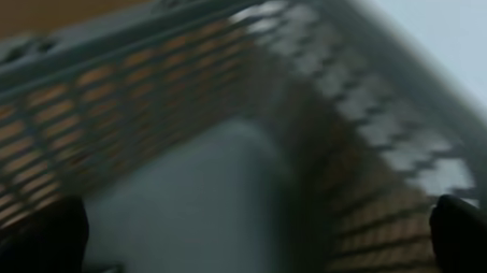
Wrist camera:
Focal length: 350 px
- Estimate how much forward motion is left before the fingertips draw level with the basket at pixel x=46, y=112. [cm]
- 16.3 centimetres
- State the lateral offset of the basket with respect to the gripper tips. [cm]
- left: 16.1 centimetres
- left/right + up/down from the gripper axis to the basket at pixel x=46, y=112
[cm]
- left: 16.1 centimetres / down: 5.9 centimetres
